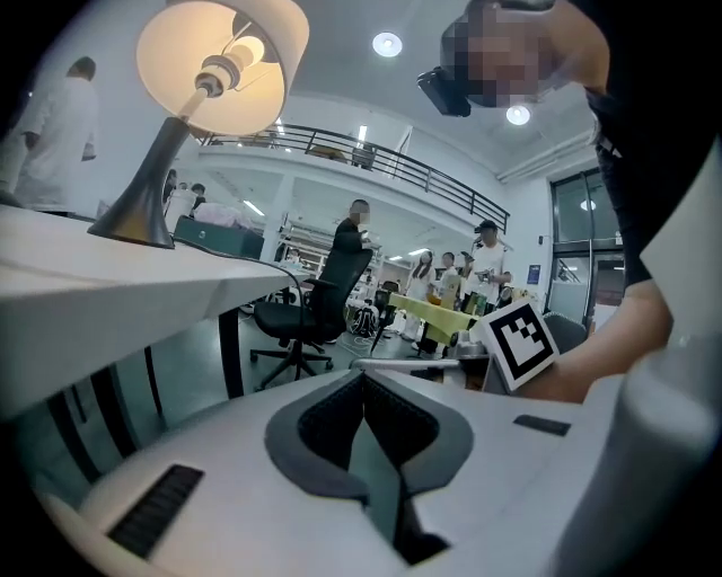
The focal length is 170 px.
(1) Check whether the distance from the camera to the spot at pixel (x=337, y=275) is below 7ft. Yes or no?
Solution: yes
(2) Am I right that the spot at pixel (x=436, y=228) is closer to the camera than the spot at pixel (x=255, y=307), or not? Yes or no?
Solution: no
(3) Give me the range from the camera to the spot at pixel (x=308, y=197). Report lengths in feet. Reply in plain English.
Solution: Looks like 11.7ft.
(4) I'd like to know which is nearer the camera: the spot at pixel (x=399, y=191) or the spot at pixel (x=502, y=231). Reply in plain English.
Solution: It looks like the spot at pixel (x=399, y=191) is nearer.
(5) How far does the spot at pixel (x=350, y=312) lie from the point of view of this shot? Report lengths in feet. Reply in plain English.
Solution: Depth: 10.4ft.
